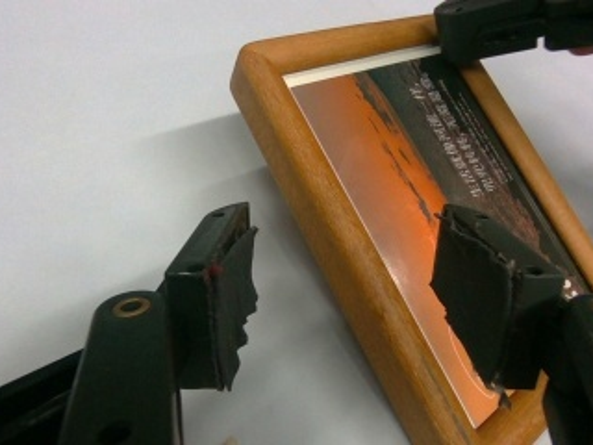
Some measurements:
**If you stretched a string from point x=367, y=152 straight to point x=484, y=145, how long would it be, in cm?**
approx. 6.3 cm

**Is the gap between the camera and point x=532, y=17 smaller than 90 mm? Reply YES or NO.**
NO

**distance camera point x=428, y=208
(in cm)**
approx. 15.7 cm

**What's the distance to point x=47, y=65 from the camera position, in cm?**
approx. 20.6 cm

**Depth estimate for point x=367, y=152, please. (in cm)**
approx. 15.6 cm

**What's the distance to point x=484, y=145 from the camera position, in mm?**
approx. 180 mm

